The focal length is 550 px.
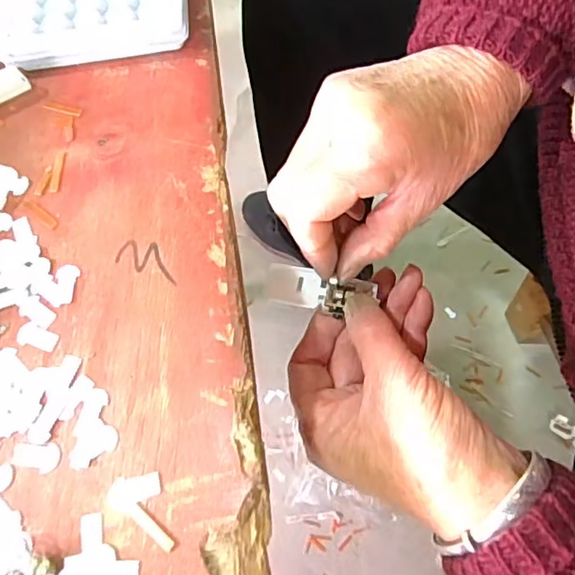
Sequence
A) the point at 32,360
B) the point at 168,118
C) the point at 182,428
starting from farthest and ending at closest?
1. the point at 168,118
2. the point at 32,360
3. the point at 182,428

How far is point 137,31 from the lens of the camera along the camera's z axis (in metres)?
0.268

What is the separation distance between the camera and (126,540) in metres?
0.197

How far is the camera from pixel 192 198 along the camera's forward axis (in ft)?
0.812

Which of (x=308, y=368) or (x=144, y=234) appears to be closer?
(x=144, y=234)

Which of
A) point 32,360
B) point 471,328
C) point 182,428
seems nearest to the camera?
point 182,428

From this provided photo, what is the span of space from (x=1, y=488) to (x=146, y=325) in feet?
0.247

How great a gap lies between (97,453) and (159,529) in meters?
0.036

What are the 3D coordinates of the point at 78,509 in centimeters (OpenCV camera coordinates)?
(-7.2, 7.7, 20.3)

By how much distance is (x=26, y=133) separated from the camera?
27.7 centimetres

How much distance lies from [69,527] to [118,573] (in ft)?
0.079

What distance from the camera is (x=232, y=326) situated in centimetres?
22.0

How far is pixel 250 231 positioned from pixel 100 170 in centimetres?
58.7

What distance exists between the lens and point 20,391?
224 mm

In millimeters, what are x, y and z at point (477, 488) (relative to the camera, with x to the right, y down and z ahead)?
(70, 74, 203)

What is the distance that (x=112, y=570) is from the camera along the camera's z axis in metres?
0.194

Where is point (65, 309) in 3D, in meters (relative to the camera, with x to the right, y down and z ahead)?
(-0.090, 0.008, 0.235)

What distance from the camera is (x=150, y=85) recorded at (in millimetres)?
275

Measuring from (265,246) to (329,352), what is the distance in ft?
1.838

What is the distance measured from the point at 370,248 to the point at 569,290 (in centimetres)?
11.3

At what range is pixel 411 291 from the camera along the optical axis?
27.7 centimetres

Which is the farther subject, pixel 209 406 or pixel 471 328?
pixel 471 328

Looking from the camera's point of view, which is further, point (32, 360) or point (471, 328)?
point (471, 328)
